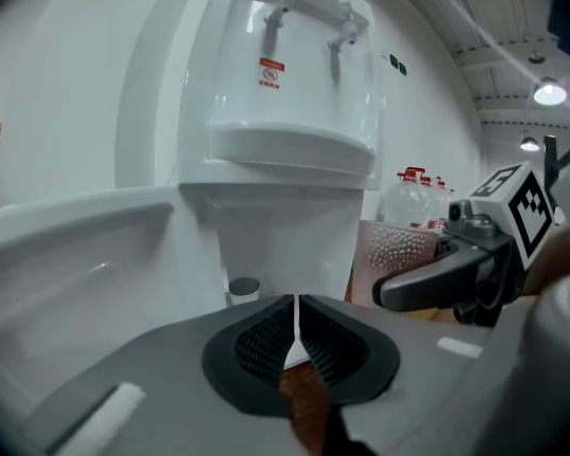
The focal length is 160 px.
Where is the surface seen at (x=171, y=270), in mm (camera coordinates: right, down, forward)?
(-127, 49, 154)

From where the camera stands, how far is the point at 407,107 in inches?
32.08

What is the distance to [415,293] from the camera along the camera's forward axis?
0.083 meters

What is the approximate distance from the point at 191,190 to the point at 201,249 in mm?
74

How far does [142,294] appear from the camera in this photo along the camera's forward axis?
12.9cm

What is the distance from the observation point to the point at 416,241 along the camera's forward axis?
100mm

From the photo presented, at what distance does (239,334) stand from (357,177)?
9.33 inches

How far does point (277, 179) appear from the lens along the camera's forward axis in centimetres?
16.9

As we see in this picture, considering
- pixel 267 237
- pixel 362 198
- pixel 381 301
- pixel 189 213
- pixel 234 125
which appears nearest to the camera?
pixel 381 301

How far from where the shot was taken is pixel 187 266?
0.553 ft

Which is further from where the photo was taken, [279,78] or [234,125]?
[279,78]

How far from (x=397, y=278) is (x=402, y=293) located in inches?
0.42

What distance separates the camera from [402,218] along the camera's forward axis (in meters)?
0.765

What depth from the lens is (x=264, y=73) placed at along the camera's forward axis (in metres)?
0.152

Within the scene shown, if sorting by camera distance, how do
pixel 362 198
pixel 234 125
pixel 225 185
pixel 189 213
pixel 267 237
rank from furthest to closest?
1. pixel 267 237
2. pixel 362 198
3. pixel 225 185
4. pixel 189 213
5. pixel 234 125

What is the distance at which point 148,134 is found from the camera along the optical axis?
0.347 metres

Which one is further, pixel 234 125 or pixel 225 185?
pixel 225 185

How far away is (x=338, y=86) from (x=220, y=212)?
10.66 inches

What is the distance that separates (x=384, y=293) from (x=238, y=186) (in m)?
0.183

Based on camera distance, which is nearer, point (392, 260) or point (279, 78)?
point (392, 260)

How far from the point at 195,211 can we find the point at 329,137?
167mm

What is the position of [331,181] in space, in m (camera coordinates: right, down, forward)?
(0.062, -0.061, 0.200)

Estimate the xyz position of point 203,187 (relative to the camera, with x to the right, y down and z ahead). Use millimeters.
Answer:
(-95, -46, 168)
